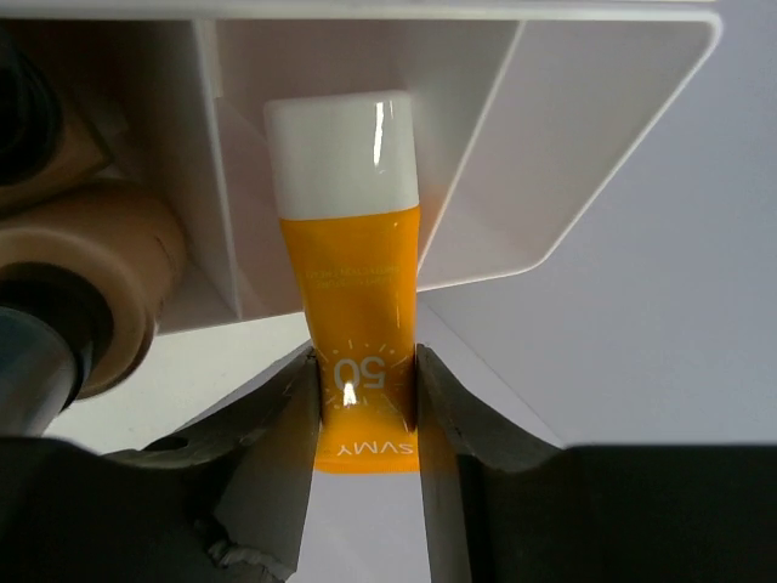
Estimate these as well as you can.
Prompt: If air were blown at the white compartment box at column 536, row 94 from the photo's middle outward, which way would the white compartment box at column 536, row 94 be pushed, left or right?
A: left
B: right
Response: B

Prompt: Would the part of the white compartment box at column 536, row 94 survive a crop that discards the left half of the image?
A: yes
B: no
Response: A

